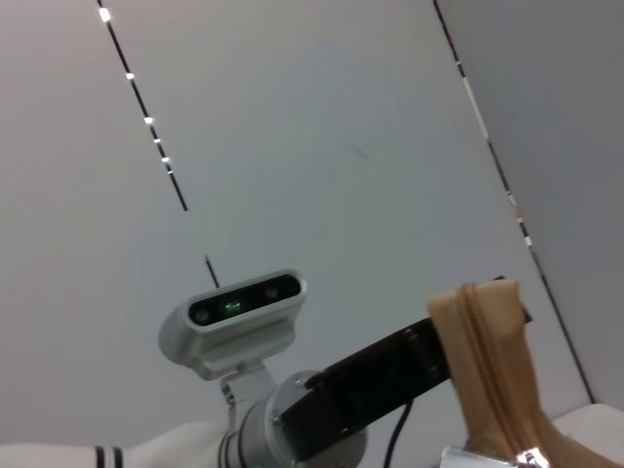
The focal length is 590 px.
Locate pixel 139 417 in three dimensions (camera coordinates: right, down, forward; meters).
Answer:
(-0.223, 0.228, 0.744)

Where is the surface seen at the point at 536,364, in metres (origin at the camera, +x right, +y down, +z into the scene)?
(0.302, 0.178, 0.824)

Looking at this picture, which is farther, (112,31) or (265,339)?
(112,31)

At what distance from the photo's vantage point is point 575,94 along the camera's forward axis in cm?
65.9

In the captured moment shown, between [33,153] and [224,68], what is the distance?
0.256m

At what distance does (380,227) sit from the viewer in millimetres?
792

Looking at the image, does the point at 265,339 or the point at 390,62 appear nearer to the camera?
the point at 265,339

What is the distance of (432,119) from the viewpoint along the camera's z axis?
80.4cm

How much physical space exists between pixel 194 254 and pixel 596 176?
48.9 centimetres

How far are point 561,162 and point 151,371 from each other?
0.567 metres

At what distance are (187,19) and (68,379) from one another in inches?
18.58

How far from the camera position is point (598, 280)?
73.7cm

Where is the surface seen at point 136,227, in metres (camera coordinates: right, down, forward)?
(-0.229, -0.010, 0.744)

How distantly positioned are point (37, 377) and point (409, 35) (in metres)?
0.646

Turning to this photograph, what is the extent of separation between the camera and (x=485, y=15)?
73.8 centimetres

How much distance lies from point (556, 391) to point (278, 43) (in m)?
0.607

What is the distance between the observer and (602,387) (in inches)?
31.64

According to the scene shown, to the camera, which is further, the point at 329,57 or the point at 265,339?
the point at 329,57

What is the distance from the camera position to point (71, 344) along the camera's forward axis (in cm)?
73.1

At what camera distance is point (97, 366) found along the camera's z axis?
73.6 centimetres

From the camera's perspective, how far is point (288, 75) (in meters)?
0.773
